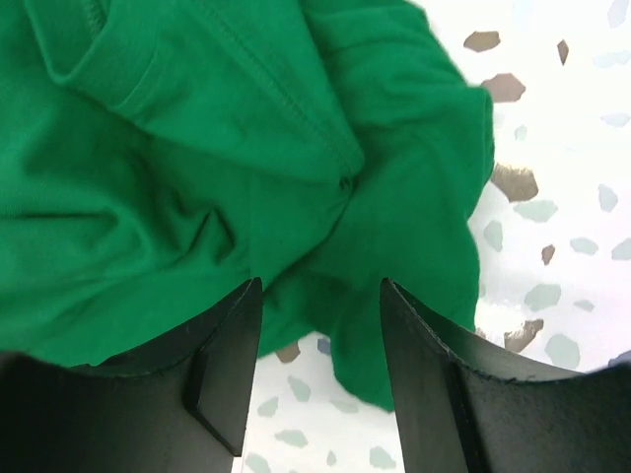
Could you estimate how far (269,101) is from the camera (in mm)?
150

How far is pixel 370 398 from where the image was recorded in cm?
18.5

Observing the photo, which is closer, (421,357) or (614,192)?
(421,357)

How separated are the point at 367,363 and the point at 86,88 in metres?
0.164

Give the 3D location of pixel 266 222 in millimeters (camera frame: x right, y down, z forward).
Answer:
(-25, -9, 169)

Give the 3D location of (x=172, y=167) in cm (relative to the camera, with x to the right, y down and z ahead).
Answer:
(-6.9, -3.4, 17.6)

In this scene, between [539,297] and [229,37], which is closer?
[229,37]

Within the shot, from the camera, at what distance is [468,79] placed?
0.159 metres

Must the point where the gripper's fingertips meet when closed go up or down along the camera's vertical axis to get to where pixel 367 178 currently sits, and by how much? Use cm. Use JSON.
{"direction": "up", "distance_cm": 4.5}

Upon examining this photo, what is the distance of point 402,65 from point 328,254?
0.084m

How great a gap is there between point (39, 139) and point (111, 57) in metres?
0.040

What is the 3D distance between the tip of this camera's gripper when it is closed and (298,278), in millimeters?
32

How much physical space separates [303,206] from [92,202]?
83 millimetres

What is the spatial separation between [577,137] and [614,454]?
15.8 centimetres

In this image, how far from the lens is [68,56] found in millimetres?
146

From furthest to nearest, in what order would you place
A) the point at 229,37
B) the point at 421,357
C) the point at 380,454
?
the point at 380,454, the point at 229,37, the point at 421,357

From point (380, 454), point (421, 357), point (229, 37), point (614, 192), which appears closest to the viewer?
point (421, 357)

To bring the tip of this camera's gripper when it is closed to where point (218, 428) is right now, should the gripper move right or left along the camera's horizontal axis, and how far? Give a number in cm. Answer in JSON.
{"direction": "left", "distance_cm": 2.3}

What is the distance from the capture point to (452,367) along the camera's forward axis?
68 millimetres

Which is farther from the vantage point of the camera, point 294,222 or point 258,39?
point 294,222

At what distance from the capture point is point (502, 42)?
15.5 cm

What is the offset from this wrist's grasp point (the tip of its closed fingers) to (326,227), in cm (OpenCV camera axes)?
(0.3, -2.5, 1.9)

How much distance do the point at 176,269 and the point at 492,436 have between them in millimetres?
153

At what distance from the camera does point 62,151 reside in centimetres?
14.6

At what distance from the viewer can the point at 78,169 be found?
0.489 feet

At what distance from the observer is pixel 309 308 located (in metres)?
0.181

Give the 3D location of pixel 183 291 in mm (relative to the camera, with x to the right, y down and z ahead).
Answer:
(-66, 23, 184)
